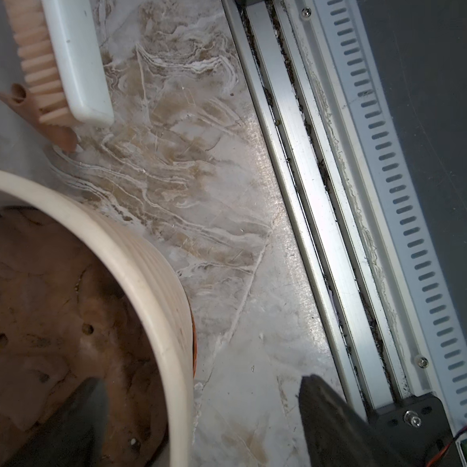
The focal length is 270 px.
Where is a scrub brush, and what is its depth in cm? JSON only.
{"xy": [50, 17], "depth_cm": 11.7}
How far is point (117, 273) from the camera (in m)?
0.097
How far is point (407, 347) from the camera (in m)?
0.264
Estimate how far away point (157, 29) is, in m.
0.283
